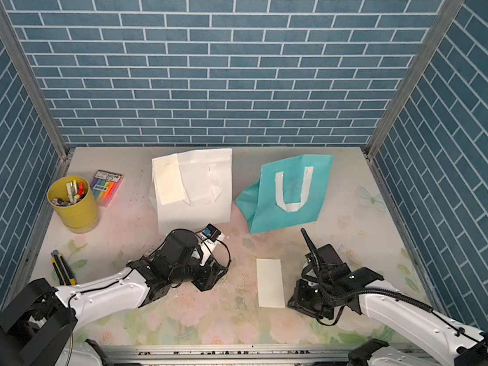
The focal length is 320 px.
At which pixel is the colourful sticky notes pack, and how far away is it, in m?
(105, 185), 1.110 m
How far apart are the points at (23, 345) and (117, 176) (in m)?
0.73
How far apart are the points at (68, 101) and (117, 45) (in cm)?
28.6
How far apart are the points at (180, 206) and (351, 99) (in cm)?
68.9
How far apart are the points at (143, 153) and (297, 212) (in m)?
0.62
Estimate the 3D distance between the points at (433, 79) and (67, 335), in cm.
111.8
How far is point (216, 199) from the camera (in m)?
0.96
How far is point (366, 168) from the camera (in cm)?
119.8
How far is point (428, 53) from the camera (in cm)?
95.5
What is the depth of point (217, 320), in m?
0.84
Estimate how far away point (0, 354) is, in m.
0.43
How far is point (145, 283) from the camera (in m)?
0.61
